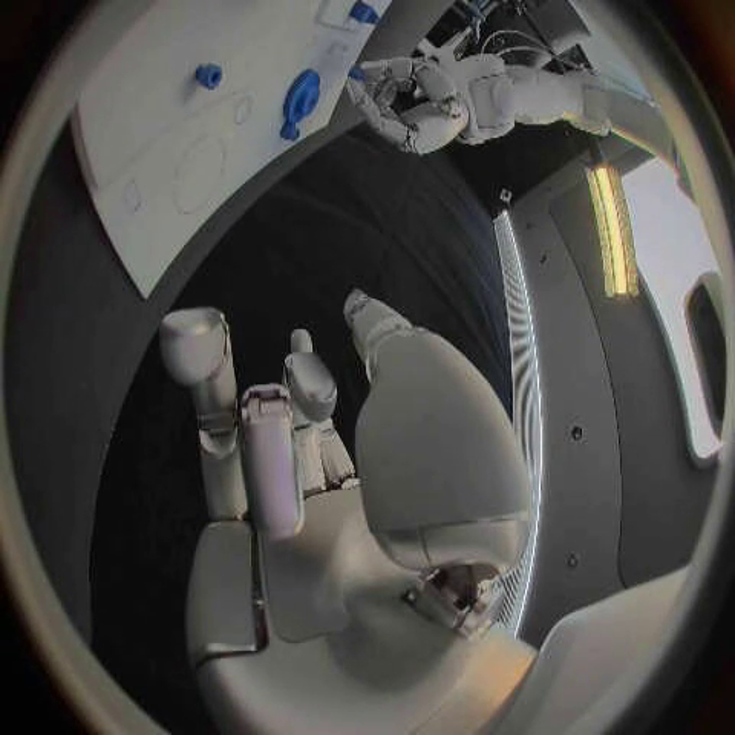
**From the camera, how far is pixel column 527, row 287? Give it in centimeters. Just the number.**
194.3

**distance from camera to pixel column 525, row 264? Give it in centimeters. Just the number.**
203.5

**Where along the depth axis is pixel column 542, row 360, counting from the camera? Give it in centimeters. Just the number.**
155.4

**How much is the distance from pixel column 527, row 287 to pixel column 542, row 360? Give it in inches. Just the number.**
33.4

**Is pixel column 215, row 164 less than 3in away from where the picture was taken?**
No.

